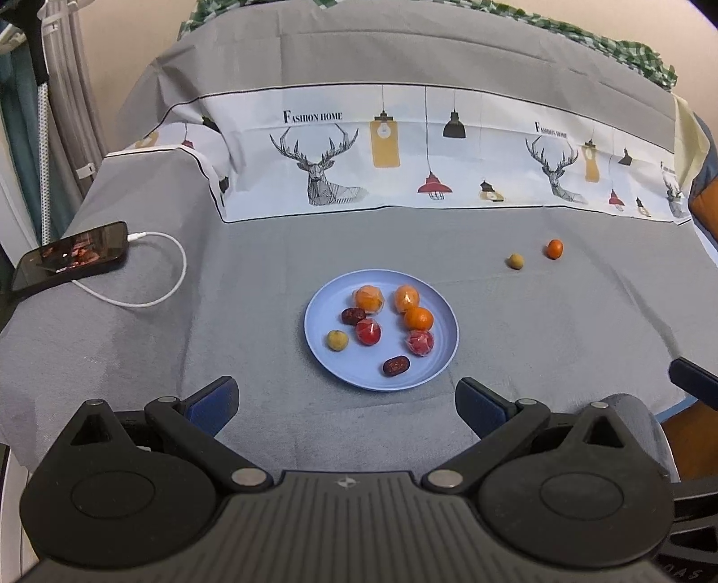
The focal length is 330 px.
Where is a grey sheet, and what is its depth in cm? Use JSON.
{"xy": [597, 322], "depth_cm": 44.6}
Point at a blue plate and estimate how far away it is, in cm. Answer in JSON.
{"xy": [357, 365], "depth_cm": 40.1}
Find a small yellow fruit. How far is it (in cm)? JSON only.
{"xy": [337, 341], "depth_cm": 40.5}
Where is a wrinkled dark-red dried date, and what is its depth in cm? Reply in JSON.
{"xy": [397, 365], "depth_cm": 38.5}
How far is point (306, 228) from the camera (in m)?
0.596
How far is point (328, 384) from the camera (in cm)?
38.5
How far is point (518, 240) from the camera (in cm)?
58.8
